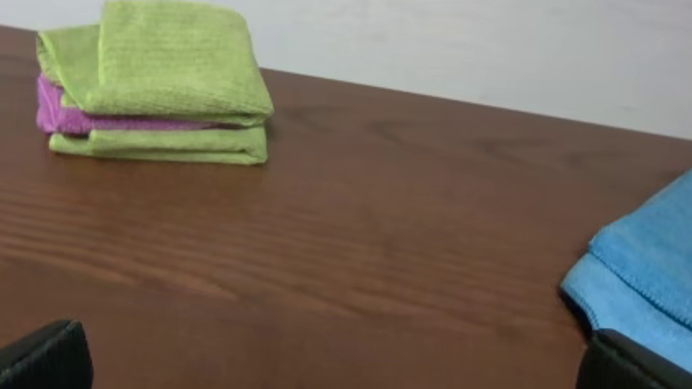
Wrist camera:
### Find: distance between gripper tips and the ribbed blue cloth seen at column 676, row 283. I need it in centimetres.
About 37.7 centimetres from the ribbed blue cloth.

